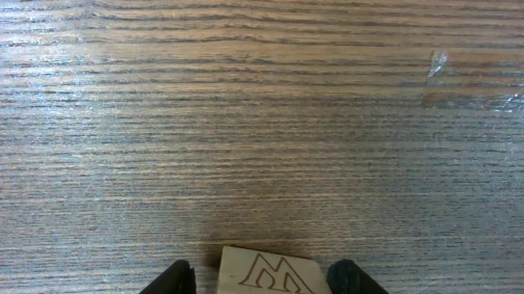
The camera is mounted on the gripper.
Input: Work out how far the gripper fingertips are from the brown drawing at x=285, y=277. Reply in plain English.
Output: The separation between the fingertips and the brown drawing at x=285, y=277 measures 6 mm.
